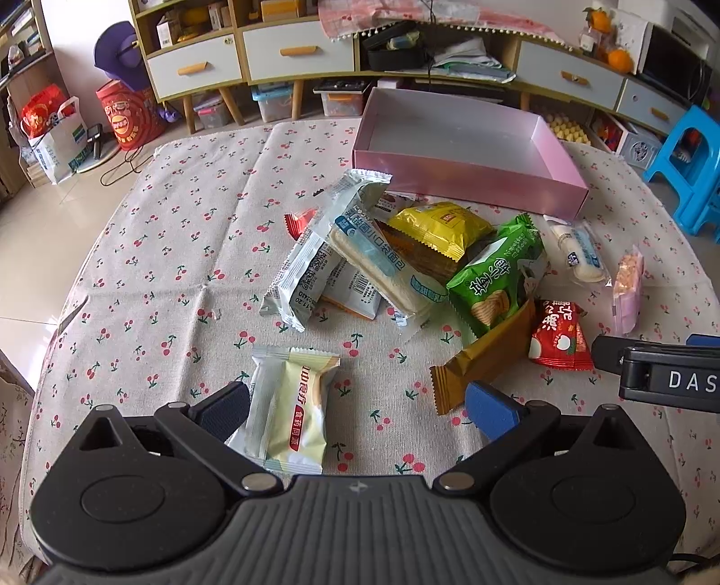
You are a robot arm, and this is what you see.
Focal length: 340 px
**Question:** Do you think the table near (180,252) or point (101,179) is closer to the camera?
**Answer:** The table near (180,252)

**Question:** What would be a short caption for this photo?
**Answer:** Robot gripper over packaged snacks

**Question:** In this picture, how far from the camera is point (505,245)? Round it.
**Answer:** 22 centimeters

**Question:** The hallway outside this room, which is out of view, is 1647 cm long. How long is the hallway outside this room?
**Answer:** The hallway is 1647 cm long.

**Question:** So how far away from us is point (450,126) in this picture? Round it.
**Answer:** 40 centimeters

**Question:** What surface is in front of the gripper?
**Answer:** It is a table covered with a pale cloth that has a small red cherry print.

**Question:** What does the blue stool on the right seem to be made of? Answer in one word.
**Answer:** Plastic

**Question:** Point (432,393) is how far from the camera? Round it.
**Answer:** 21 centimeters

